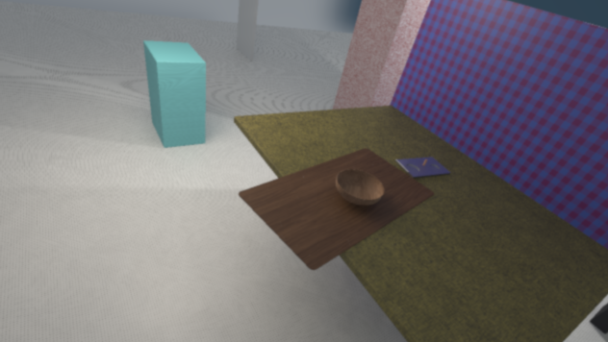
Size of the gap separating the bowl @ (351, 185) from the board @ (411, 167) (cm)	20 cm
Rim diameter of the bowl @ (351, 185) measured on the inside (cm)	15 cm
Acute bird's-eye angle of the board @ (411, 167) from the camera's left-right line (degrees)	23°
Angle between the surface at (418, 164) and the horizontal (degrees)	3°
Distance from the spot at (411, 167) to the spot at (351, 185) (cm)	31 cm
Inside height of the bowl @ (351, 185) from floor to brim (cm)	4 cm
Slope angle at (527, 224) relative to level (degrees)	0°
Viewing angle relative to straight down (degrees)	56°
